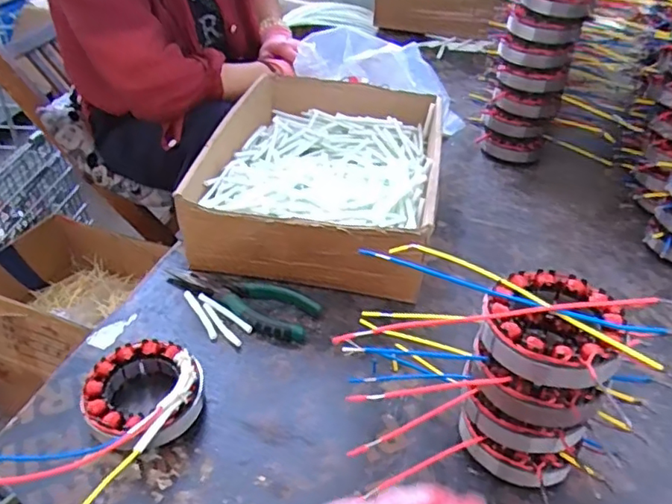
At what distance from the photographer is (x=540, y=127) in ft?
2.457

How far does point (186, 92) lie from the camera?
0.785 metres

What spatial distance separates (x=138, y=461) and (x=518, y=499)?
0.271m

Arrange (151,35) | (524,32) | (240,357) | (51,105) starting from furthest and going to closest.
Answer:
(51,105)
(151,35)
(524,32)
(240,357)

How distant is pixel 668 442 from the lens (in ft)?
1.450

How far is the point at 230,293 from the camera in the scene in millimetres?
529

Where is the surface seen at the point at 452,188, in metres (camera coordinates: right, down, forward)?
(0.149, -0.082, 0.727)

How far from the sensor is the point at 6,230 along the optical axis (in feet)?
3.572

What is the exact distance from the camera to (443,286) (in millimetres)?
547

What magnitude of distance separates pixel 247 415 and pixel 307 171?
269mm

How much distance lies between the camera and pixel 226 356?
487 mm

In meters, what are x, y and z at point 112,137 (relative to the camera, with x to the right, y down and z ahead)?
(-0.375, -0.192, 0.949)

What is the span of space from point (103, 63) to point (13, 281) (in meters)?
0.450

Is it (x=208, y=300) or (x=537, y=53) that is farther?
(x=537, y=53)

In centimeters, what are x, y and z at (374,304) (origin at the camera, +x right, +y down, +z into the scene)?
(3.7, 5.1, 54.8)

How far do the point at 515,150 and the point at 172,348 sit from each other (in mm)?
532

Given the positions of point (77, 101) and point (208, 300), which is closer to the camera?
point (208, 300)

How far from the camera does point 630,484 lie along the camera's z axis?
0.411 metres

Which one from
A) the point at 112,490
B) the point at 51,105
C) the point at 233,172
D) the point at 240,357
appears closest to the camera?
the point at 112,490

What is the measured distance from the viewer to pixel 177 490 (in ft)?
1.286

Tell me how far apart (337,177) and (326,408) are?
0.259 meters

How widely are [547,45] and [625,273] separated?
0.286 meters

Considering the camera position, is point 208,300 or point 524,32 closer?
point 208,300
